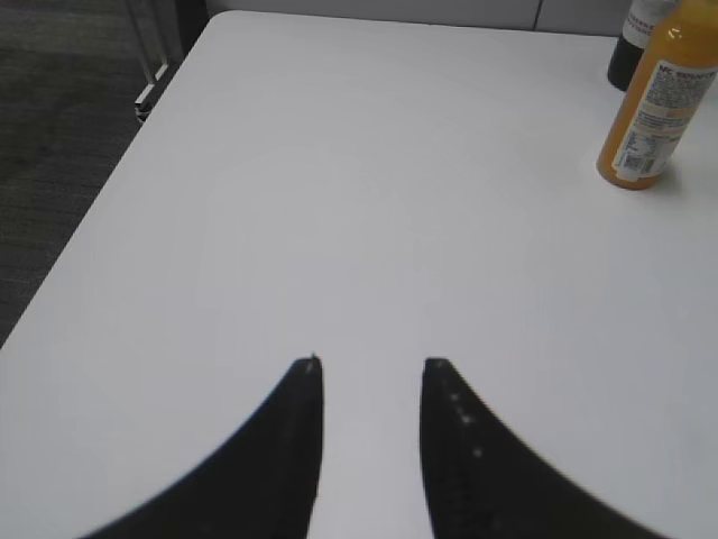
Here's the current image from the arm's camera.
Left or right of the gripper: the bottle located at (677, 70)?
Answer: From what I can see, right.
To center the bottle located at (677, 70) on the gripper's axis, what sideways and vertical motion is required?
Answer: Move the gripper 8.7 in right and 2.2 in up.
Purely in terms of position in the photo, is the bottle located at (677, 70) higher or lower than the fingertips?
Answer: In the photo, the bottle located at (677, 70) appears higher than the fingertips.
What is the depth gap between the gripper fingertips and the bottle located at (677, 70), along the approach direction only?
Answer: It's 12.5 in.
